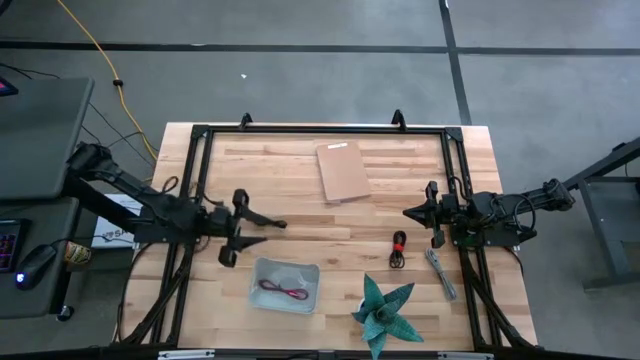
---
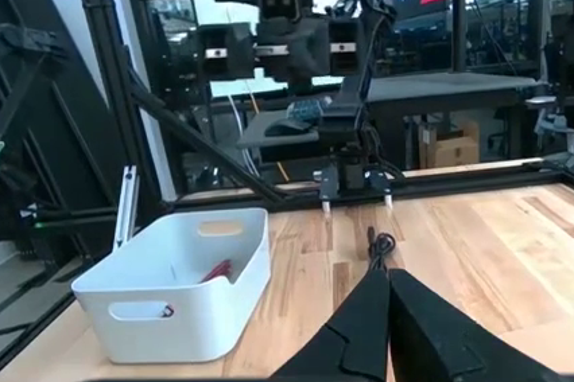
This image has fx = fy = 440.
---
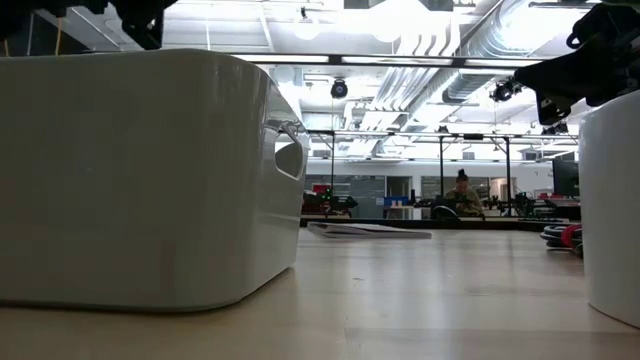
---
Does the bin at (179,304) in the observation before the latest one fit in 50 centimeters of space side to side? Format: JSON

{"answer": true}

